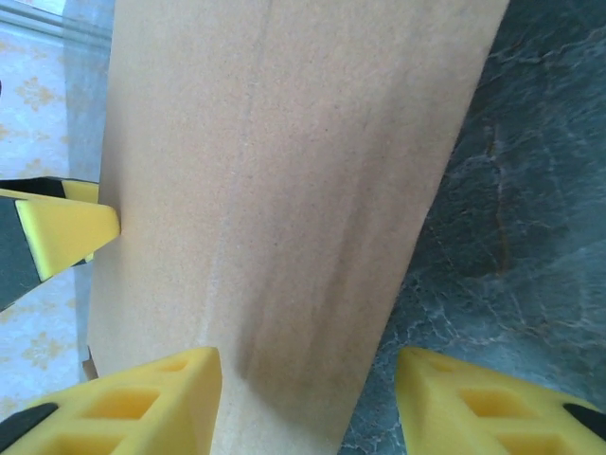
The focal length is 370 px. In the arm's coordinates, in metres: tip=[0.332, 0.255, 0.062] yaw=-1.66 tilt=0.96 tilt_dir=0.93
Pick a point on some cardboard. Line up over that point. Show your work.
Cardboard: pixel (280, 132)
Where the gripper would land: (314, 361)
Gap right in the image ≈ -0.010 m
Gap up in the image ≈ 0.060 m
Image right, in the arm's axes = (cos(yaw), sin(yaw)) = (cos(-1.66), sin(-1.66)) = (-0.089, -0.996)
Image up, in the arm's axes = (-sin(yaw), cos(yaw)) = (0.996, -0.089)
Move = gap right · image right + gap up · image up = -0.010 · (-0.089, -0.996) + 0.060 · (0.996, -0.089) = (0.061, 0.005) m
New position = tip + move = (0.332, 0.255) + (0.061, 0.005) = (0.393, 0.260) m
Distance to move = √(0.061² + 0.005²) = 0.061 m
Lined up already (within 0.02 m)? 0.061 ≥ 0.02, so no
